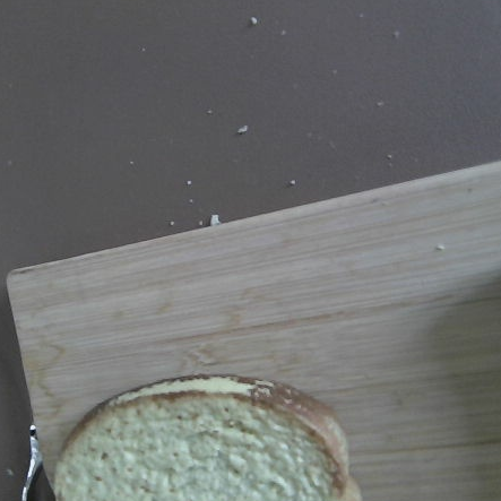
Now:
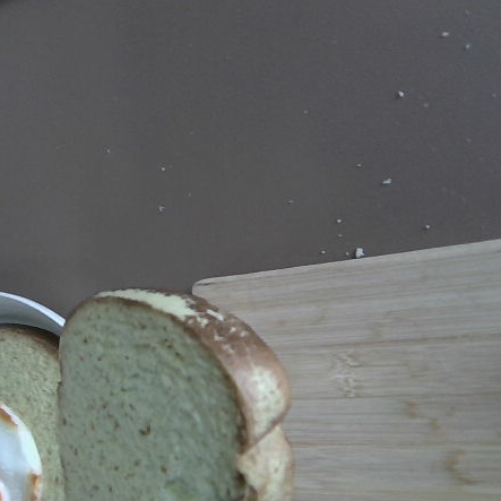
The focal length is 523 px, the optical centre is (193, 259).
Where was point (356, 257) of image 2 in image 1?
[210, 225]
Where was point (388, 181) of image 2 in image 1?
[244, 129]
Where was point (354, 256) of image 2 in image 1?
[208, 224]
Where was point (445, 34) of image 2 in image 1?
out of view
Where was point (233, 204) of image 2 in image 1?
[63, 169]
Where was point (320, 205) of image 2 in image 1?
[166, 164]
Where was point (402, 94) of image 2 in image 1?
[255, 21]
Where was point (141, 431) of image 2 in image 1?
moved
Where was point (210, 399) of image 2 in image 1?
moved
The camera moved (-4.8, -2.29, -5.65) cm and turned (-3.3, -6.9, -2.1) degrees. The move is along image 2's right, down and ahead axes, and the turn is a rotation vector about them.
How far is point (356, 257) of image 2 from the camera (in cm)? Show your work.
In image 1: (210, 225)
Lens distortion: small
With the camera's turn undone = (210, 225) rotated by (3.3, 6.9, 2.1) degrees = (276, 196)
Disparity in x = 276 − 356 = -80 px
Pixels from centre = 276 − 193 = 83 px
Depth = (focal length × move right − pixels from centre × move ahead) ÷ disparity = (523 × (-4.8) − 83 × (-5.65)) ÷ (-80) = (-2510.4 − (-468.95)) ÷ (-80) = -2041.45 ÷ (-80) = 25.5 cm
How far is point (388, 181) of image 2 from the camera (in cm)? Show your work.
In image 1: (244, 129)
Lens distortion: small
With the camera's turn undone = (244, 129) rotated by (3.3, 6.9, 2.1) degrees = (316, 97)
Disparity in y = 97 − 181 = -84 px
Pixels from centre = 97 − 259 = -162 px
Depth = (focal length × move down − pixels from centre × move ahead) ÷ disparity = (523 × (-2.29) − (-162) × (-5.65)) ÷ (-84) = (-1197.67 − 915.3) ÷ (-84) = -2112.97 ÷ (-84) = 25.2 cm
